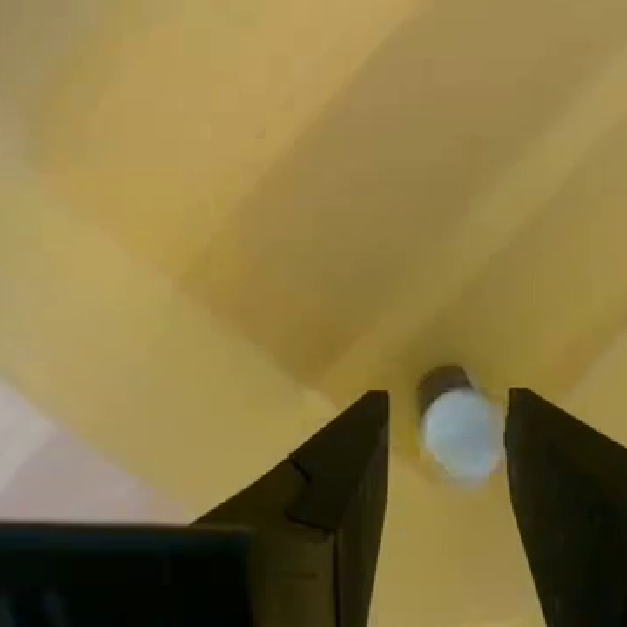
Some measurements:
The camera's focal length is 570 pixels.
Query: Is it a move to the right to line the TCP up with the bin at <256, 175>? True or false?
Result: False.
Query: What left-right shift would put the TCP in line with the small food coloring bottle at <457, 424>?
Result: To line the gripper up with the small food coloring bottle at <457, 424>, it needs to move 0.6 cm right.
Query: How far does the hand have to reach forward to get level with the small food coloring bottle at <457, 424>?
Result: Projected onto the approach axis, the distance from the fingertips to the small food coloring bottle at <457, 424> comes to 1.3 cm.
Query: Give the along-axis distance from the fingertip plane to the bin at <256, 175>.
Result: The remaining forward travel before the fingers are even with the bin at <256, 175> is 6.3 cm.
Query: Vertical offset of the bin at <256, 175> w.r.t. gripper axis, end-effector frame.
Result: Looking through the wrist camera, the vertical separation between the gripper's forward line and the bin at <256, 175> is 4.0 cm up.
